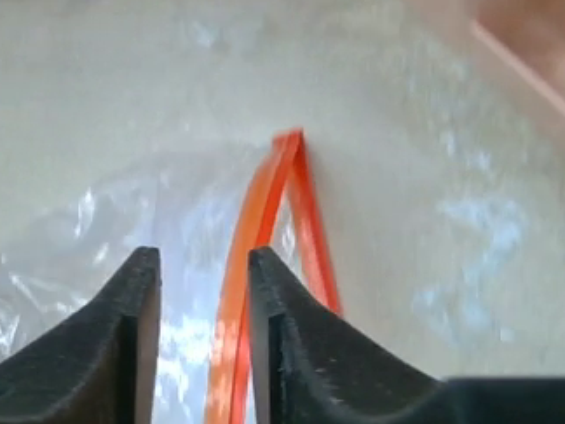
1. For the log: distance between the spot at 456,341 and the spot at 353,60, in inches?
About 4.9 in, straight-line.
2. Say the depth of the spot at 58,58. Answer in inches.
It's 13.8 in away.
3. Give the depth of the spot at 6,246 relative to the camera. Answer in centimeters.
33.3 cm, roughly.
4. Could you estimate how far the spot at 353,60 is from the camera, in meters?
It's 0.302 m away.
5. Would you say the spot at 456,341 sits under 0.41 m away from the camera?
yes
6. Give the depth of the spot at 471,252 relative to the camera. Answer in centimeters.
27.0 cm or so.
